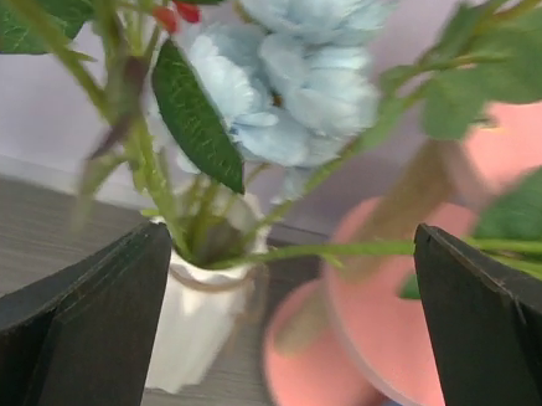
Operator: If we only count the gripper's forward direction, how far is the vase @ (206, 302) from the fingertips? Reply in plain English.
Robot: Counting only the direction the gripper points, the vase @ (206, 302) is ahead of the jaw tips by 2.0 inches.
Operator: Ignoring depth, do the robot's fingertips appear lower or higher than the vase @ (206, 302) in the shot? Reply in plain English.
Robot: In the shot, the robot's fingertips appear higher than the vase @ (206, 302).
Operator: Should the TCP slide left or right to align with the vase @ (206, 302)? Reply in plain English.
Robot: The lateral correction needed for the vase @ (206, 302) is to the left.
